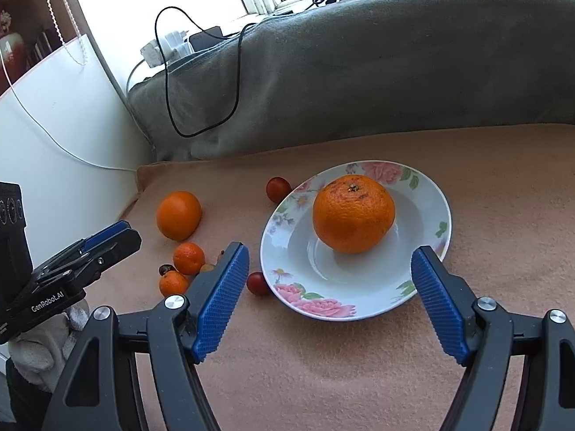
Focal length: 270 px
Is the breadth of the big orange located at (354,210) smaller than 10 cm?
A: No
B: Yes
B: Yes
Which sits in front relative to the camera, the grey blanket or the peach cloth?
A: the peach cloth
B: the grey blanket
A: the peach cloth
